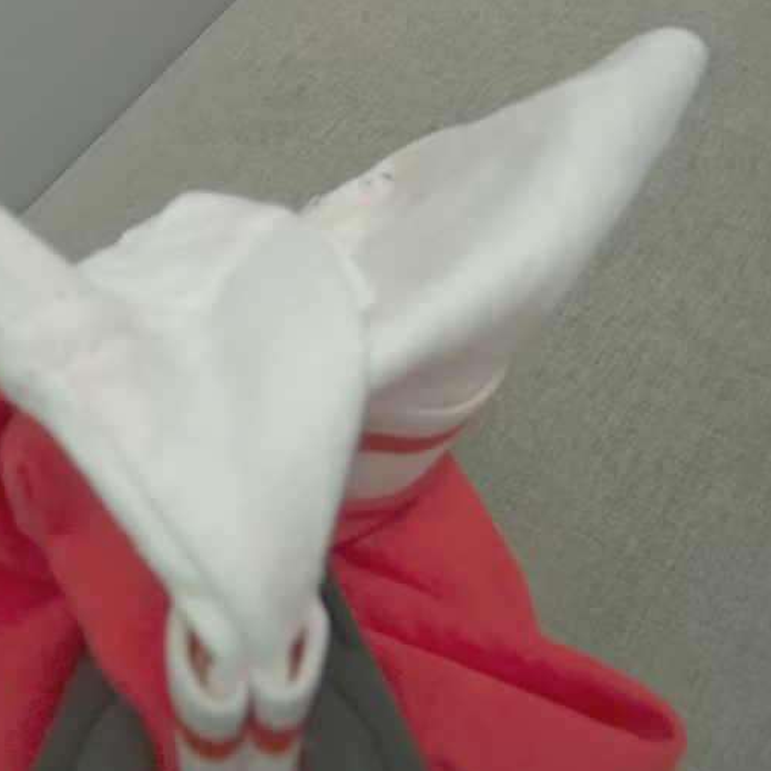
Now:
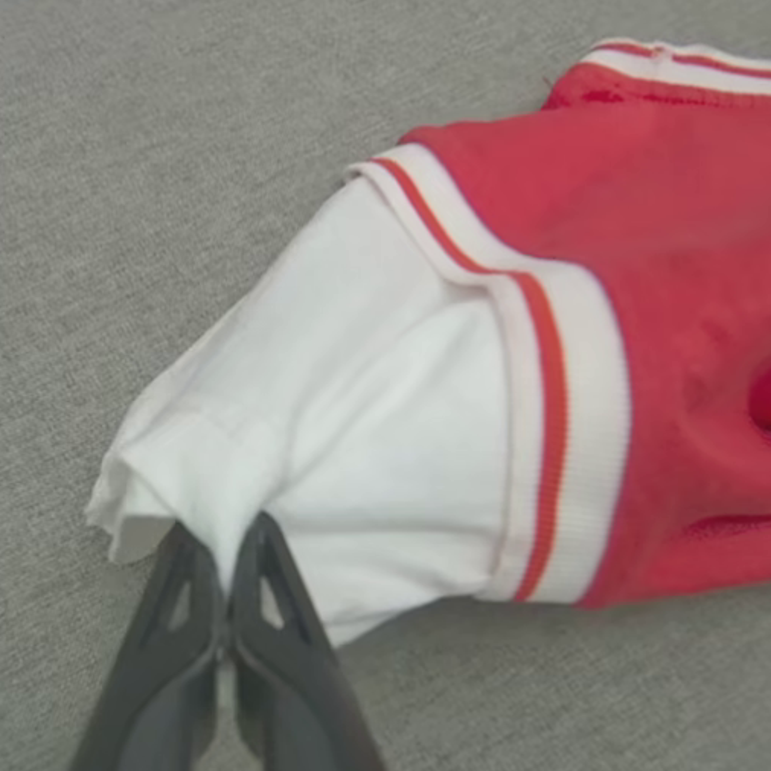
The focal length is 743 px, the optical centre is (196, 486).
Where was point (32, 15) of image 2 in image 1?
out of view
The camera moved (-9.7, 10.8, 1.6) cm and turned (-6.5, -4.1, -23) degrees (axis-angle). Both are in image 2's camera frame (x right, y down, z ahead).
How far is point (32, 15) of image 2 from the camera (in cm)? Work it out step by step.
Match in image 1: out of view, so can't triangulate
Estimated depth ≈ 24.6 cm
